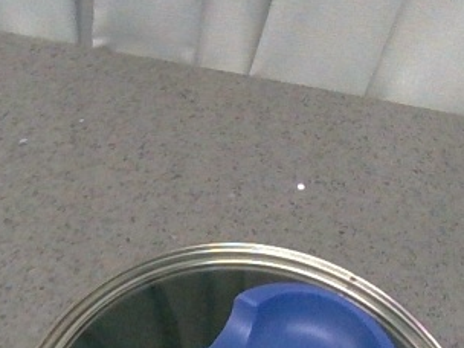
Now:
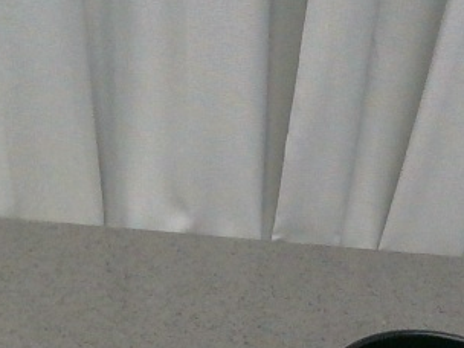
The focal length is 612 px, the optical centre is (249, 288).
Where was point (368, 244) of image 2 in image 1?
[235, 66]
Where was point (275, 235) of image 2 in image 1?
[97, 39]
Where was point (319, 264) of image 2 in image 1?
[156, 92]
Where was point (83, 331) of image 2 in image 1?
out of view
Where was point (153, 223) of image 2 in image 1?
out of view
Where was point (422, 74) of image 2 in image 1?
out of view
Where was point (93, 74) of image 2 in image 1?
out of view
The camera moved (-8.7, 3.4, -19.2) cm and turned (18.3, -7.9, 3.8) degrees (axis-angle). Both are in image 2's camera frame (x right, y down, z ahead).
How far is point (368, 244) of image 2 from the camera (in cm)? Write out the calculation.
In image 1: (235, 66)
Lens distortion: small
Without the rotation = (235, 66) rotated by (-18.3, 7.9, -3.8) degrees = (311, 269)
Parallax in x = 311 − 368 = -57 px
Pixels from centre = 311 − 249 = 62 px
Depth = (focal length × move right − pixels from centre × move ahead) / parallax = (612 × (-8.7) − 62 × (-19.2)) / (-57) = (-5324.4 − (-1190.4)) / (-57) = -4134 / (-57) = 72.5 cm
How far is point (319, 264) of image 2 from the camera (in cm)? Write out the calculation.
In image 1: (156, 92)
Lens distortion: small
Without the rotation = (156, 92) rotated by (-18.3, 7.9, -3.8) degrees = (238, 298)
Parallax in x = 238 − 319 = -81 px
Pixels from centre = 238 − 249 = -11 px
Depth = (focal length × move right − pixels from centre × move ahead) / parallax = (612 × (-8.7) − (-11) × (-19.2)) / (-81) = (-5324.4 − 211.2) / (-81) = -5535.6 / (-81) = 68.3 cm
